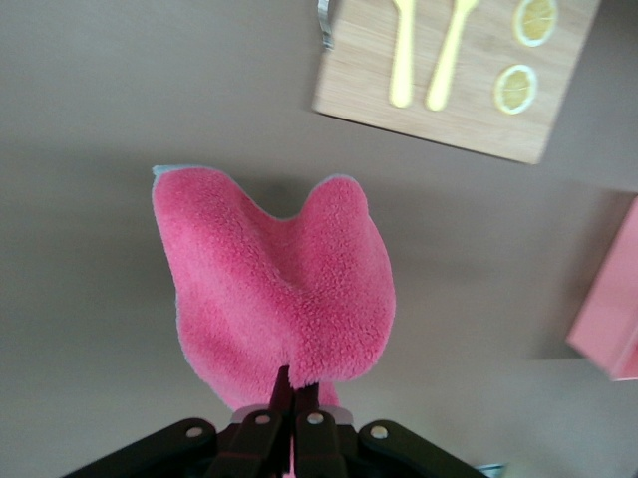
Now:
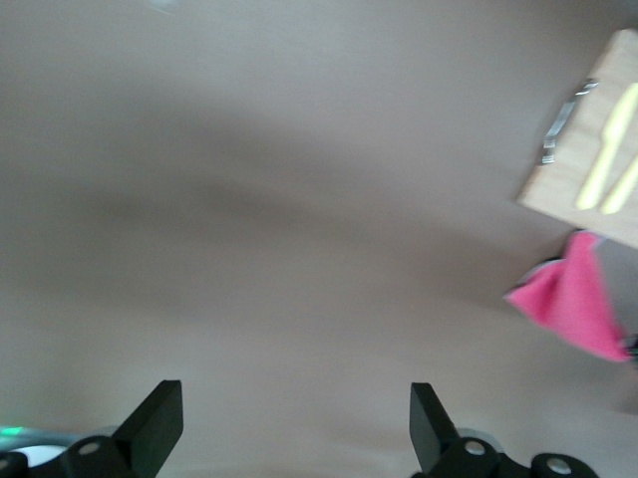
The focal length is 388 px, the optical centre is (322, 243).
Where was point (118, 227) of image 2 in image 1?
out of view
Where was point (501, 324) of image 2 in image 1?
hidden
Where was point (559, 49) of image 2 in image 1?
out of view
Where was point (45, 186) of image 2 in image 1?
out of view
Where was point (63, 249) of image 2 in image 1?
out of view
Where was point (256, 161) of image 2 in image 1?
out of view
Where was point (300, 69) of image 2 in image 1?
out of view
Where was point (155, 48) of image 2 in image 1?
out of view
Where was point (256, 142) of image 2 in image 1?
out of view
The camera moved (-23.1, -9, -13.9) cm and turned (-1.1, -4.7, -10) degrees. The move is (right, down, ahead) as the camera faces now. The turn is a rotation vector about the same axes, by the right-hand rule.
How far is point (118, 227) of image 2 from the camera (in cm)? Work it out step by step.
Same point in image 1: out of view, so can't triangulate
Estimated depth ≈ 47.5 cm
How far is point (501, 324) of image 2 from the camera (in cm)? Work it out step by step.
Same point in image 1: hidden, so can't triangulate
Estimated depth ≈ 64.9 cm
